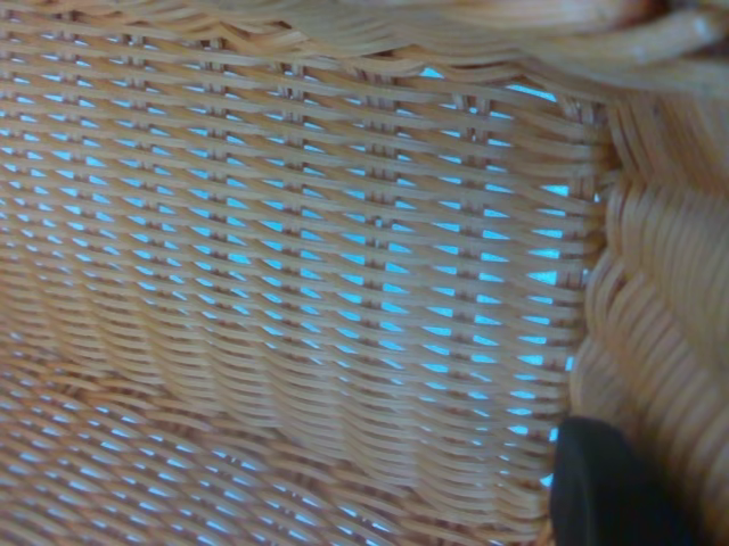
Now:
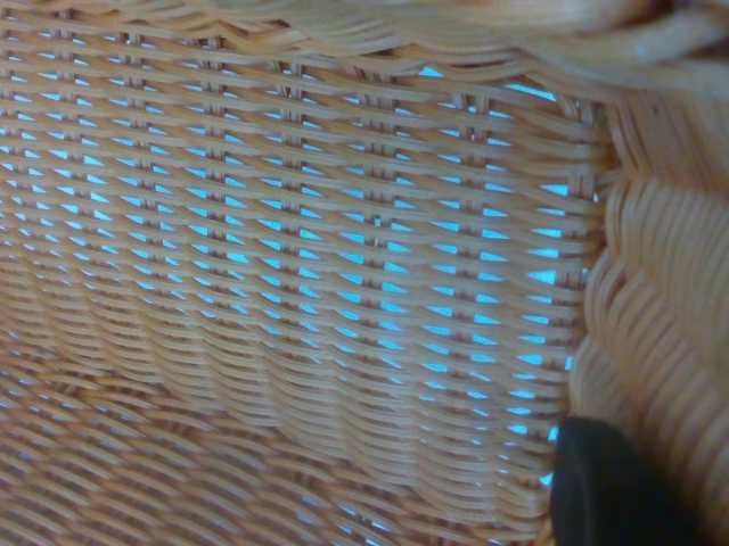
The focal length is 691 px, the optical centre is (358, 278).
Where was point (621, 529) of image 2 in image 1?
on the gripper
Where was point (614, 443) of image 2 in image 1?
on the gripper
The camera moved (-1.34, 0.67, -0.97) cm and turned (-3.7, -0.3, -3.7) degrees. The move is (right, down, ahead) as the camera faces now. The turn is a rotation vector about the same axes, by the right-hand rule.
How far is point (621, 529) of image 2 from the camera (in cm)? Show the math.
Same point in image 1: it moves with the camera, so can't triangulate
Depth ≈ 8.7 cm
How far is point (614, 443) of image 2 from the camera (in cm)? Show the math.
Same point in image 1: it moves with the camera, so can't triangulate
Depth ≈ 10.9 cm
